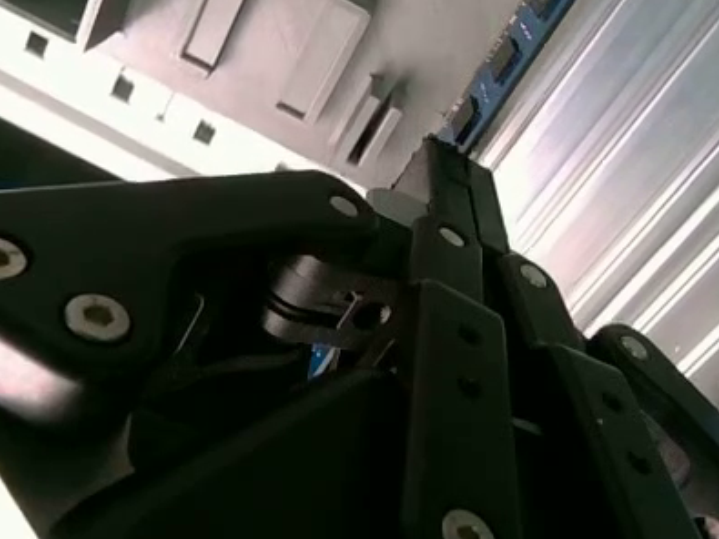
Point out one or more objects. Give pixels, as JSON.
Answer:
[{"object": "memory stick", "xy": [545, 2]}]

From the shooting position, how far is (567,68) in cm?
30.1

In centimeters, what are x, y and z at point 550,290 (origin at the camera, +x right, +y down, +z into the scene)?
(3.5, 0.4, 13.0)

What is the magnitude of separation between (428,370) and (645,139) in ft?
0.879

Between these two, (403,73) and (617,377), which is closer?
(617,377)

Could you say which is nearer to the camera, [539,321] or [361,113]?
[539,321]

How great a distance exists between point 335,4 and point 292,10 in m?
0.021

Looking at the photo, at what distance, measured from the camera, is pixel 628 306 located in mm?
364

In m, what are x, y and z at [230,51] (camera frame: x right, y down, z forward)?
(-0.054, -0.091, 0.302)

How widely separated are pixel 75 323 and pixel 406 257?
5.8cm

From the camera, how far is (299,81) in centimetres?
29.9

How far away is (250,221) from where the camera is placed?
10.1 cm

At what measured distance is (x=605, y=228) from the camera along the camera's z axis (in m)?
0.342

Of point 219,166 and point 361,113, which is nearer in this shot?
point 361,113

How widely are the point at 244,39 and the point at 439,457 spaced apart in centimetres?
25.8

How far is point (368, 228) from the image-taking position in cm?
11.7

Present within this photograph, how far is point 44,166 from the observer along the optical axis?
1.225 metres

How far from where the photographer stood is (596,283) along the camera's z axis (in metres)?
0.359
